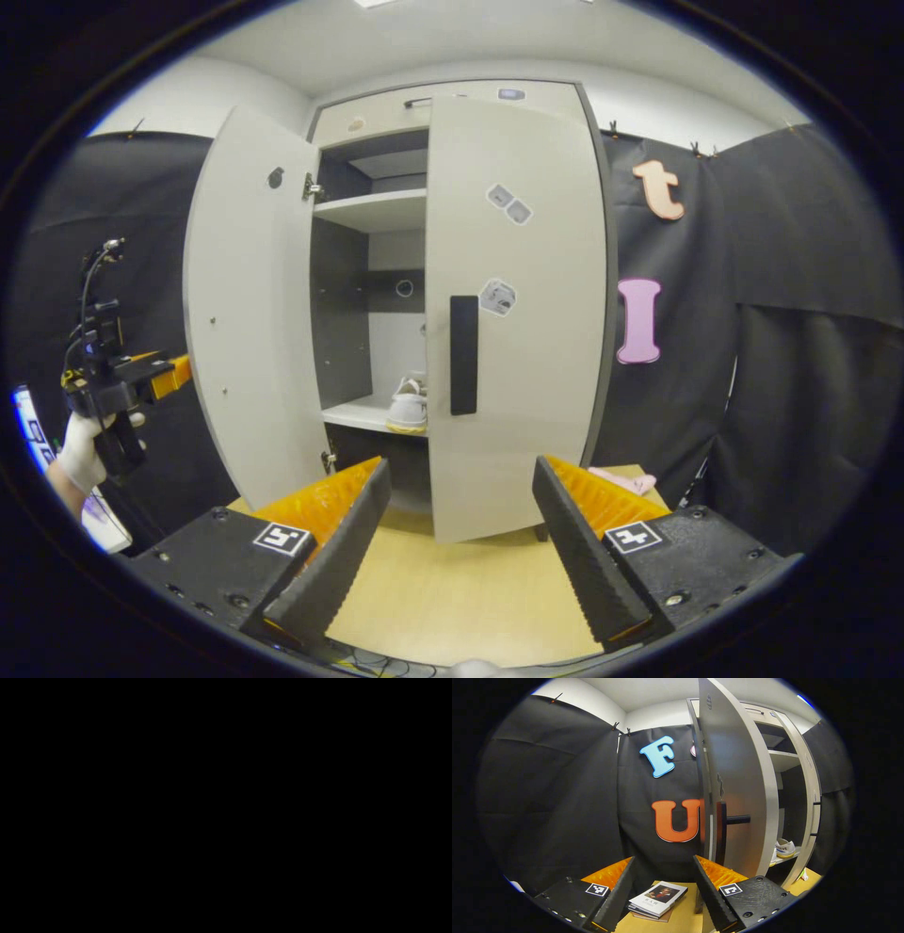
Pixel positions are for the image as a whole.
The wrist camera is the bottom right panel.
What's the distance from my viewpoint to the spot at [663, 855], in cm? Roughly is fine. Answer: Looks like 86cm.
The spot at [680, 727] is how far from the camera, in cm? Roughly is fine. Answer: Approximately 87cm.
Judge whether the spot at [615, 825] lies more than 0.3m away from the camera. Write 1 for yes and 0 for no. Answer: 1
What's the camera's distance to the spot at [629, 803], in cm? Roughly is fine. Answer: About 87cm.
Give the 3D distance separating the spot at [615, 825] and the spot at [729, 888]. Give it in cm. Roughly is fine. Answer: 88cm
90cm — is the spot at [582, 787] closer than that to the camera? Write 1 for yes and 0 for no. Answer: 1
